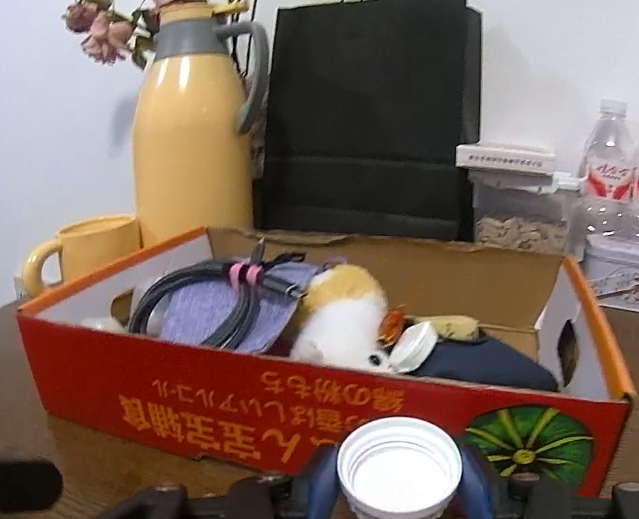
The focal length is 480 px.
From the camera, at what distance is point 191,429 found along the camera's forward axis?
22.0 cm

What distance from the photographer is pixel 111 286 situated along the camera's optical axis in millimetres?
334

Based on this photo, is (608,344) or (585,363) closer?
(608,344)

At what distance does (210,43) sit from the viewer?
48.7 cm

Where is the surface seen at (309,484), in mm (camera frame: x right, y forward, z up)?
(-3, 101, -50)

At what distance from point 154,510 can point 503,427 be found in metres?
0.131

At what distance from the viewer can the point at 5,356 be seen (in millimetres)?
360

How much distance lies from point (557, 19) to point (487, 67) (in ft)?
0.372

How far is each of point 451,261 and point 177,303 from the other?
21.1 centimetres

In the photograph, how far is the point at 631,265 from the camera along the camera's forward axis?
41.2cm

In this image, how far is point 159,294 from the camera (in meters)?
0.315

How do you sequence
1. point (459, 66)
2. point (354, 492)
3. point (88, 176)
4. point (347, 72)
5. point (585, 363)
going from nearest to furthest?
point (354, 492) < point (585, 363) < point (459, 66) < point (347, 72) < point (88, 176)

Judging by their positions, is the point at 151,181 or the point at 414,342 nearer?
the point at 414,342

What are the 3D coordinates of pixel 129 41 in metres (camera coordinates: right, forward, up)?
(-0.271, 0.590, 0.309)

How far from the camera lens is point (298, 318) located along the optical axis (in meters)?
0.284

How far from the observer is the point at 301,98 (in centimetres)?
57.8

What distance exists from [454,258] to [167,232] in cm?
30.2

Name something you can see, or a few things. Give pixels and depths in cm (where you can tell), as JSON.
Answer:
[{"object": "dark pouch", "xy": [477, 365], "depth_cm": 22.4}, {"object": "clear container", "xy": [512, 210]}, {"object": "black paper bag", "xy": [370, 126], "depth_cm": 54.0}, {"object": "tin", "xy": [629, 275], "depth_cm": 41.4}, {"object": "red cardboard box", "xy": [243, 392], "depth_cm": 19.9}, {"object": "white bottle cap", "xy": [398, 473], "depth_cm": 12.7}]
